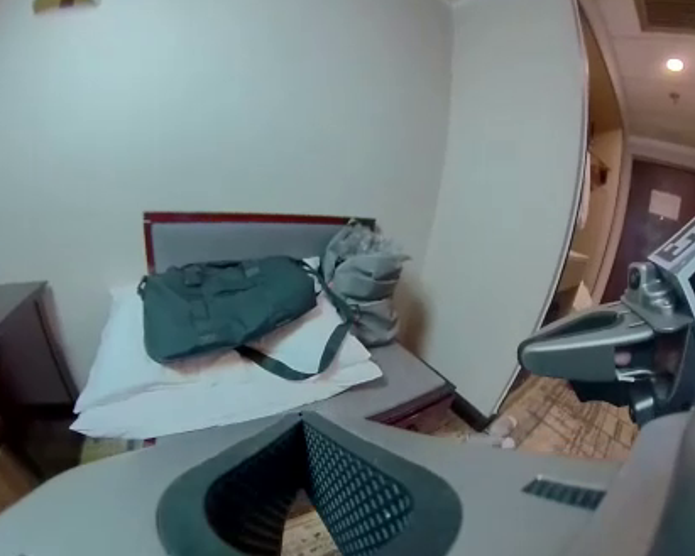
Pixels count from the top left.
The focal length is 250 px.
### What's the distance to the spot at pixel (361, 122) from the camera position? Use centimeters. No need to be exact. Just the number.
97

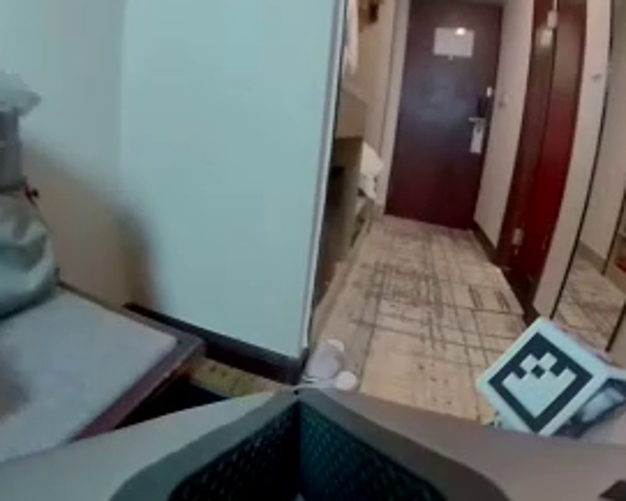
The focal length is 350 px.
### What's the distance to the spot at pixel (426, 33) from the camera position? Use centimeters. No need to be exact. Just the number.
260

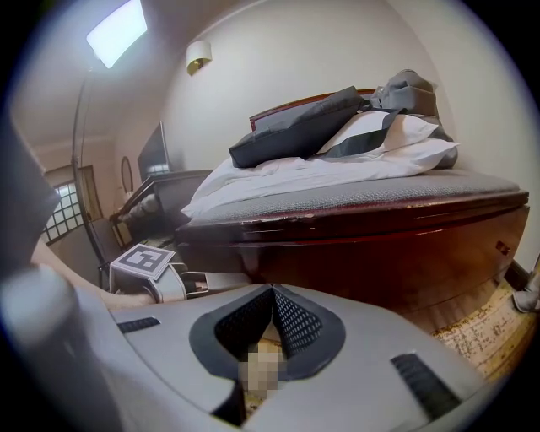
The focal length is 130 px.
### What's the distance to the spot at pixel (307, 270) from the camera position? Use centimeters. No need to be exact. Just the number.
16

